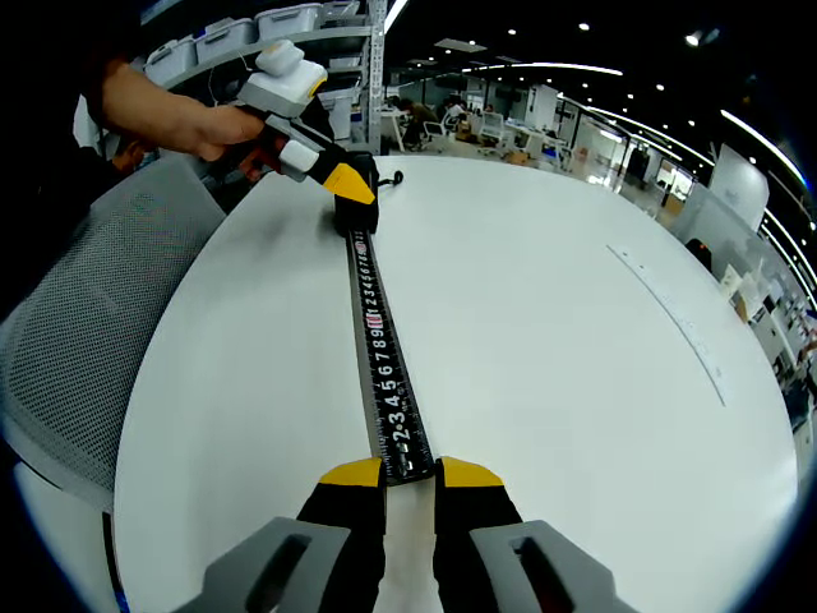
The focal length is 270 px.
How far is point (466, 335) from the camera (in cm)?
19.1
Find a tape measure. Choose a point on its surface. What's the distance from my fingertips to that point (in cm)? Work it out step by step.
Where the fingertips would meet: pixel (420, 449), depth ≈ 12.5 cm
Tape measure: pixel (406, 456), depth ≈ 11.3 cm
Ahead = object depth − fingertip depth = 11.3 − 12.5 = -1.2 cm
Right of the fingertips ≈ -0.7 cm
Down from the fingertips ≈ -0.3 cm
Distance = √(ahead² + right² + down²) = √((-1.2)² + (-0.7)² + (-0.3)²) = 1.4 cm
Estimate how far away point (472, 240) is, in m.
0.281
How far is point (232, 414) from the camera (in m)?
0.136
